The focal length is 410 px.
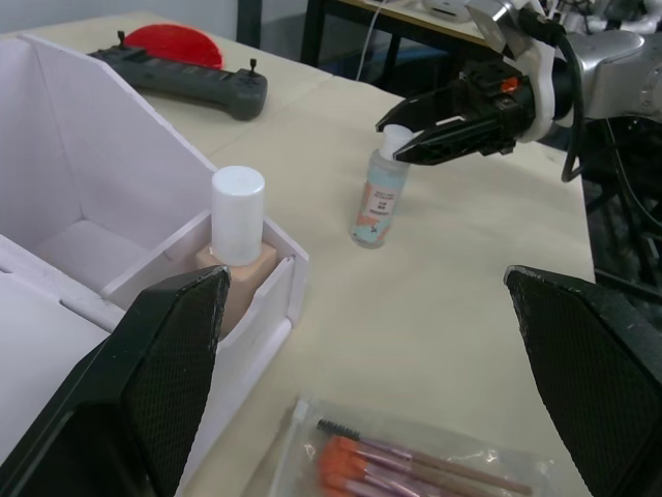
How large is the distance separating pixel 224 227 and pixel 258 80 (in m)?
0.375

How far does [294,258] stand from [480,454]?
0.509 ft

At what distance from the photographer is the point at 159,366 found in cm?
6.4

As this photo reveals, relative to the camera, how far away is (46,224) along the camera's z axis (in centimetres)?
26.7

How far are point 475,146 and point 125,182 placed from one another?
0.791 feet

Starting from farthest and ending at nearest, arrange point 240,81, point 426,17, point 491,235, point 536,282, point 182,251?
point 426,17, point 240,81, point 491,235, point 182,251, point 536,282

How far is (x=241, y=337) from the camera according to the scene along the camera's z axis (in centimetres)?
19.7

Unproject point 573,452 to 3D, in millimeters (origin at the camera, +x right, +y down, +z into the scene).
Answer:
(45, 38, 73)

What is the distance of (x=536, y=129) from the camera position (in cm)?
30.4

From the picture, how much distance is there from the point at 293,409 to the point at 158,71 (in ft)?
1.350

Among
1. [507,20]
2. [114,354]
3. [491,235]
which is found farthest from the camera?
[491,235]

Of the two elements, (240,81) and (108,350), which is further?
(240,81)

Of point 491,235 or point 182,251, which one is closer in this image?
point 182,251

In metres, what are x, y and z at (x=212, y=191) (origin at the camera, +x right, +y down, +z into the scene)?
(-0.052, -0.024, 0.184)

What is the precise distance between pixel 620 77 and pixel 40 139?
15.34 inches

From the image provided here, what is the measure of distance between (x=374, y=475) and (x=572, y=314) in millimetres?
169

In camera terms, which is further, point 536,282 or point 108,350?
point 536,282

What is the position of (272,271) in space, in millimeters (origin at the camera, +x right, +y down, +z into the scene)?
(-31, 15, 227)

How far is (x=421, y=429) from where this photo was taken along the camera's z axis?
236 millimetres

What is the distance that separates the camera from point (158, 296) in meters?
0.074

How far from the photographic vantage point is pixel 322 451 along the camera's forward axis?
21.3 cm

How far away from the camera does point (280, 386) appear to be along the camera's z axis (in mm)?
242

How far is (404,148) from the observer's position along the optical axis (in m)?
0.293
